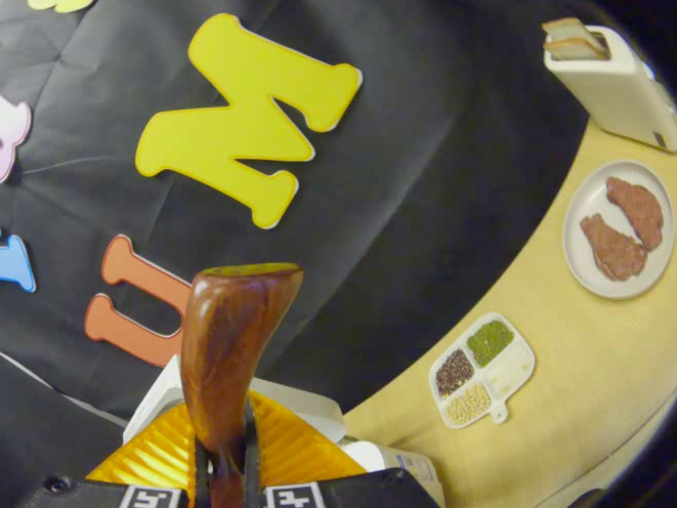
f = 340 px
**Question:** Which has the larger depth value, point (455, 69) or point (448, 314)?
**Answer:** point (448, 314)

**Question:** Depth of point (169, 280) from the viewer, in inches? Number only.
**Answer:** 22.4

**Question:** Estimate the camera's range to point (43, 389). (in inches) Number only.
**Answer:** 22.1

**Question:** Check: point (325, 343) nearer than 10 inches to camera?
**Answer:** No

